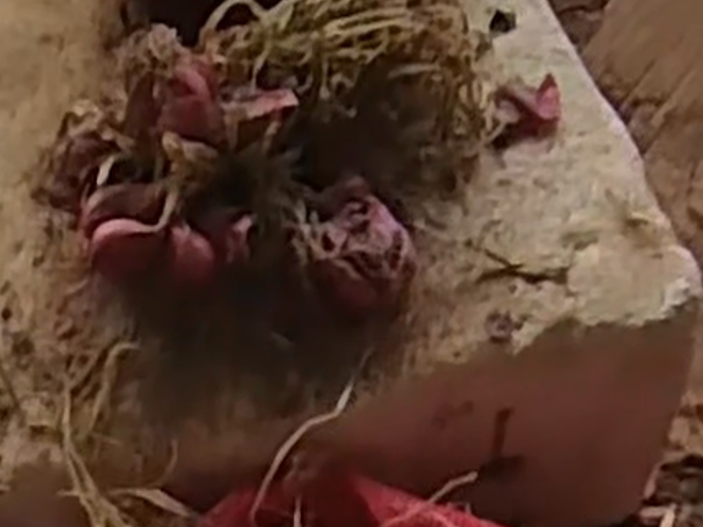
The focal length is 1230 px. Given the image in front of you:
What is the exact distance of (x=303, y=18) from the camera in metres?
0.63

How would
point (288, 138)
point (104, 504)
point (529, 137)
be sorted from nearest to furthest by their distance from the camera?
point (104, 504), point (288, 138), point (529, 137)

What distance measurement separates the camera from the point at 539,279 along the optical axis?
65.5 cm

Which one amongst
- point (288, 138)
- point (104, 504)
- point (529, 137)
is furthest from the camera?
point (529, 137)

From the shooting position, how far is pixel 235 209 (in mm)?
609

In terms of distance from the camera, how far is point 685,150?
1.09m

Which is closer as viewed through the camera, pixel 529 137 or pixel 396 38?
pixel 396 38

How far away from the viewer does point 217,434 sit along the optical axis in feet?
2.01

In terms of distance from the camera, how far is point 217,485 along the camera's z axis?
613 mm

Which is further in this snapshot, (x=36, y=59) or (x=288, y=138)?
(x=36, y=59)

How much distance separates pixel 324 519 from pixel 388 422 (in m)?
0.06

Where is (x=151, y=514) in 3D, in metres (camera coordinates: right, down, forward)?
(-0.098, 0.123, 0.596)

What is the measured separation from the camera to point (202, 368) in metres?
0.61

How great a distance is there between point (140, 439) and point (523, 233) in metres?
0.23

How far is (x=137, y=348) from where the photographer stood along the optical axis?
61.5 cm

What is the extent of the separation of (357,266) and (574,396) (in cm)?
16.6

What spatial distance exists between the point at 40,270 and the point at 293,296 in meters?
0.15

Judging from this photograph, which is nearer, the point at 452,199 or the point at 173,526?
the point at 173,526

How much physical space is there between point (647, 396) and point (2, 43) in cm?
44.6

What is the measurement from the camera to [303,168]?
636mm

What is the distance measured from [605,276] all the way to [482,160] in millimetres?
98

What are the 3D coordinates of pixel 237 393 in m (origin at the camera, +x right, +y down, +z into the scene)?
(-0.058, 0.066, 0.618)

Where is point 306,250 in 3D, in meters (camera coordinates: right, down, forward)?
(-0.022, -0.006, 0.600)
